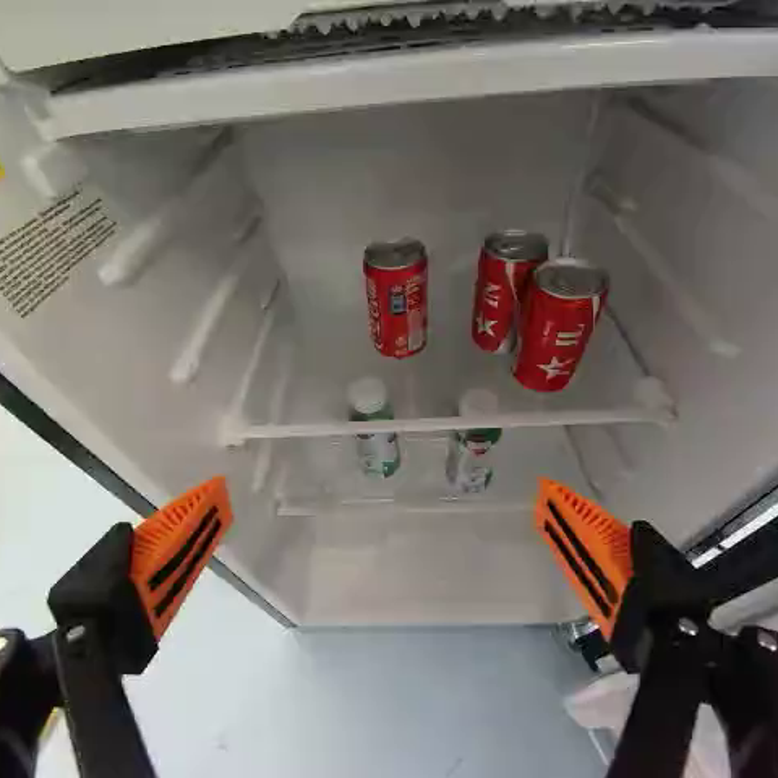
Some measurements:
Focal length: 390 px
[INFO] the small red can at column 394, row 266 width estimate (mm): 51
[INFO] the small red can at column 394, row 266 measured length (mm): 106
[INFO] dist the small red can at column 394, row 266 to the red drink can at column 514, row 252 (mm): 101
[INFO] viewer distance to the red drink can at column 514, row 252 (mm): 324
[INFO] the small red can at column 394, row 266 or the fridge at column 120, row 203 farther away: small red can
